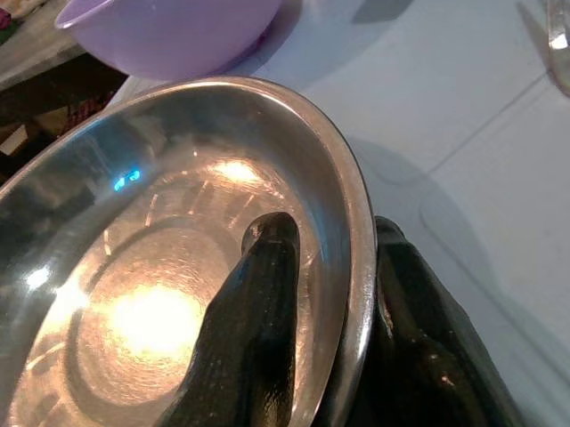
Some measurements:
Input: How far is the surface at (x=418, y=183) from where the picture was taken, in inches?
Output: I'd estimate 4.3 in.
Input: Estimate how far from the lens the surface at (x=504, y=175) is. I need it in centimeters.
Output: About 10.0 cm from the camera.
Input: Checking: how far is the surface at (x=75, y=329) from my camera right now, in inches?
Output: I'd estimate 5.9 in.
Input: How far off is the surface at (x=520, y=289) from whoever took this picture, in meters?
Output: 0.082 m or so.
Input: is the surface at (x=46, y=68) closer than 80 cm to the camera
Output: Yes.
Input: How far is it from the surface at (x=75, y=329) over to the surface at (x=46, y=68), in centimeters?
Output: Best guess: 56.3 cm.
